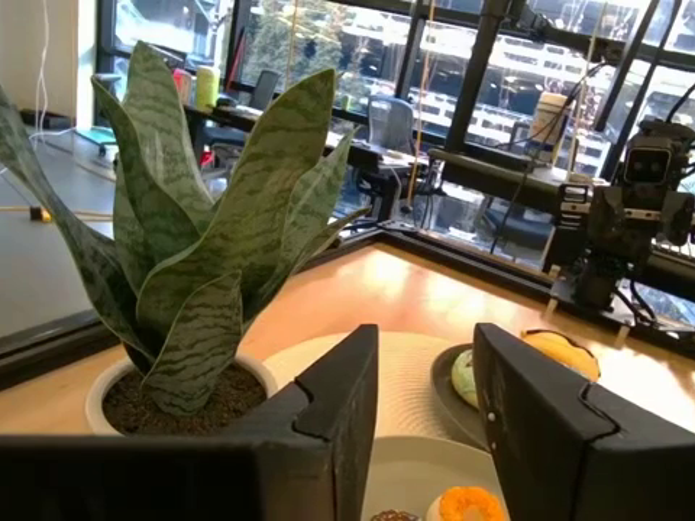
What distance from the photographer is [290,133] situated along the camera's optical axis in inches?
6.49

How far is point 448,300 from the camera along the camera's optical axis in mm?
719

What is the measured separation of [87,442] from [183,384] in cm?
21.5

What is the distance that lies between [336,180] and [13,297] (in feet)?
9.365

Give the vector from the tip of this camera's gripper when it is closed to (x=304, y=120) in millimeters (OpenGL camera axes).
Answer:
(-34, 68, -54)

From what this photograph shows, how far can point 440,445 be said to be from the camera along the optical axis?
341 mm

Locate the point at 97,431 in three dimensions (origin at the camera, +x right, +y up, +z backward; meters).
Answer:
(-0.119, -0.082, -0.232)

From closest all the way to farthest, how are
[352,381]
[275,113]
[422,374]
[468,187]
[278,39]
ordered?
1. [352,381]
2. [275,113]
3. [422,374]
4. [468,187]
5. [278,39]

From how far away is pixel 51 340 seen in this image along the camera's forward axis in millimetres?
368

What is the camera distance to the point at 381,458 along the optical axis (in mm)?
323

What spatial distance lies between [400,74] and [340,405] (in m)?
4.081

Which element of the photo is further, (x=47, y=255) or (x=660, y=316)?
(x=47, y=255)

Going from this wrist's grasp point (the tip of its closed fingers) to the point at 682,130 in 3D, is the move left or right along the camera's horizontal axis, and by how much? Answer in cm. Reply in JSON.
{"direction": "right", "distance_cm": 37.8}

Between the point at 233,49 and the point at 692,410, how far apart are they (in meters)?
4.732

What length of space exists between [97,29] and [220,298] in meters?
6.006

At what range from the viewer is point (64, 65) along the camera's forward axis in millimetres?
5096

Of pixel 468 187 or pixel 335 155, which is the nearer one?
pixel 335 155

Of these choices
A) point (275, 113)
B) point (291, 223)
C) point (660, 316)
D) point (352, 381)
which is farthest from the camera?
point (660, 316)

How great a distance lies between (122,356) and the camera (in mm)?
382

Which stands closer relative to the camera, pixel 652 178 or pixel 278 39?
pixel 652 178

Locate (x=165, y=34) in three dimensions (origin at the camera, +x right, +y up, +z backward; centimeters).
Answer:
(-177.0, 222.1, -474.6)

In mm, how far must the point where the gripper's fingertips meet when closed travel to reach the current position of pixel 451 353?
409

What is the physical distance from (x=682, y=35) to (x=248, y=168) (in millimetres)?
4143

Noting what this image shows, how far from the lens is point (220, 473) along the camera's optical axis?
0.118ft

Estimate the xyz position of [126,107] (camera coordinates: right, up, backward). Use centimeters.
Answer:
(-11.7, 8.1, -25.9)

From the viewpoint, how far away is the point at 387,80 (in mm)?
3909

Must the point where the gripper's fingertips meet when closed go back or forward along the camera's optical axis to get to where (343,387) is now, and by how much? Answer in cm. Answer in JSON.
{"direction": "back", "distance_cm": 3.5}
